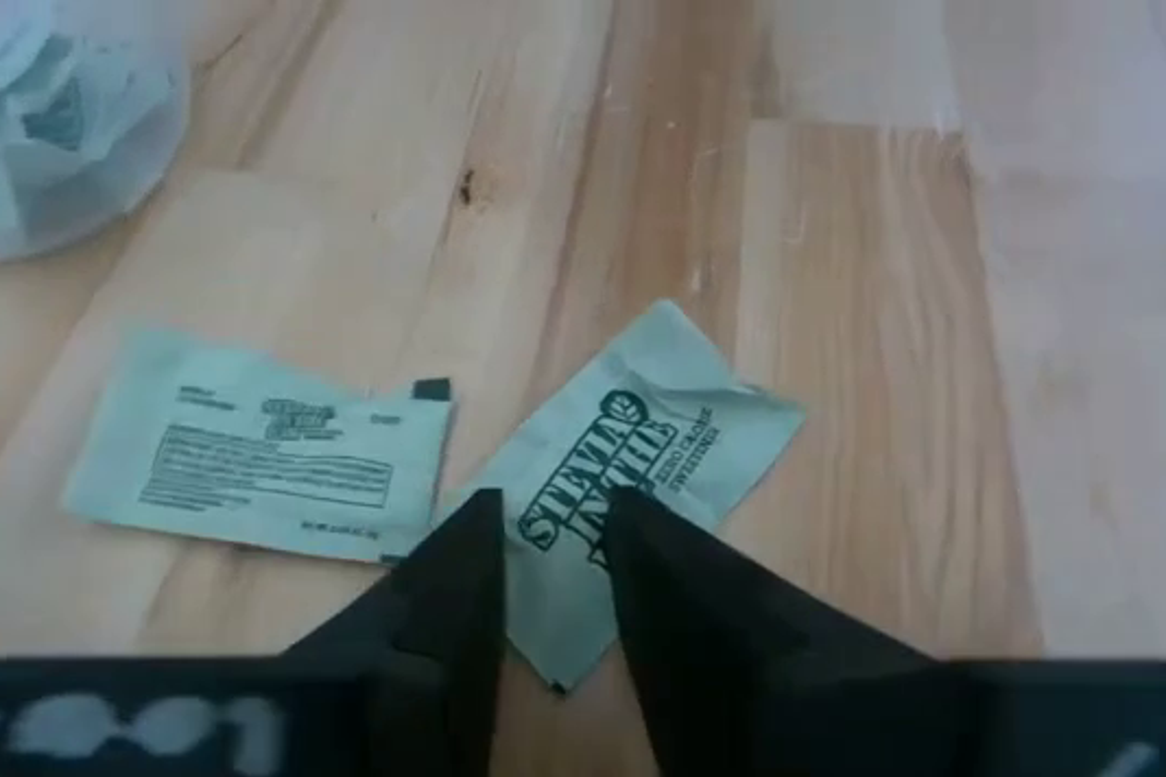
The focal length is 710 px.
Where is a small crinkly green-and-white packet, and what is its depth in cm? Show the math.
Pixel: (241, 455)
Edge pixels: (241, 541), (273, 361)
Span in the image = sqrt((273 - 241)^2 + (541 - 361)^2) = 183 px
True span: about 2.7 cm
Distance from the camera = focal length * true span / span in the image = 710 * 2.7 / 183 = 10.5 cm
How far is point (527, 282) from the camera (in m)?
0.108
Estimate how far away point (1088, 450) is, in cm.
8.8
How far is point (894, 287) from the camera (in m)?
0.101
